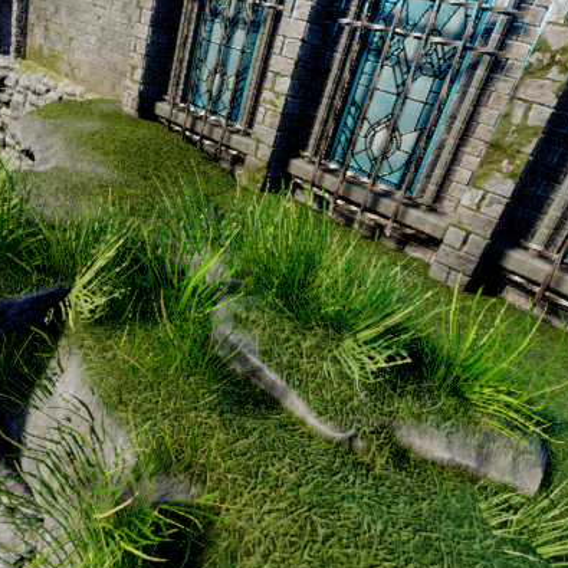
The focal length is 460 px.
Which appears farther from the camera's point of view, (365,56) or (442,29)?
(365,56)

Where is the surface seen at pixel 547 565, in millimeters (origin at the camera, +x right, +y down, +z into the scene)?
(1470, 1572, 3105)

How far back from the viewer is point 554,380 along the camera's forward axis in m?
4.66

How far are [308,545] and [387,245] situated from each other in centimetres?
446

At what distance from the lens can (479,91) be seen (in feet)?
17.2

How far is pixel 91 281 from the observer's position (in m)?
3.54

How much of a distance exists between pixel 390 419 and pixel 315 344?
69 cm

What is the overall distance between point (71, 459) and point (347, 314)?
7.00 feet

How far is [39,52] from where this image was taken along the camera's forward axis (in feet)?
31.1

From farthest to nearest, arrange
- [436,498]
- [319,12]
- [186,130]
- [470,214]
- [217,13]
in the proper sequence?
[186,130] > [217,13] > [319,12] > [470,214] > [436,498]

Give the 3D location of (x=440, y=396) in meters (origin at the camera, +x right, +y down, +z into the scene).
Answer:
(1.10, 0.77, 3.63)

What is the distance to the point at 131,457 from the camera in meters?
2.76

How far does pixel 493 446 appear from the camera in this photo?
3565mm

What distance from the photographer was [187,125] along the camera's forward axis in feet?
24.6

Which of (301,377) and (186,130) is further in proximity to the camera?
(186,130)

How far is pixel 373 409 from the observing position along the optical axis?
11.1 feet

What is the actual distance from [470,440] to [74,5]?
10145 mm

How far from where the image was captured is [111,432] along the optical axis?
2820 mm

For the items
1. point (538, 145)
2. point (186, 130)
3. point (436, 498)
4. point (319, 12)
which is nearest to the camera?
point (436, 498)

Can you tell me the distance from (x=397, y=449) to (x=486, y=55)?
13.9 ft

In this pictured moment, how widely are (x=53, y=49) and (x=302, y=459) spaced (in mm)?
10261

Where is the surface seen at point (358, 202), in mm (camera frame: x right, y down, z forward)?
(975, -1141, 6276)

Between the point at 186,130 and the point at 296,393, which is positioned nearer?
the point at 296,393
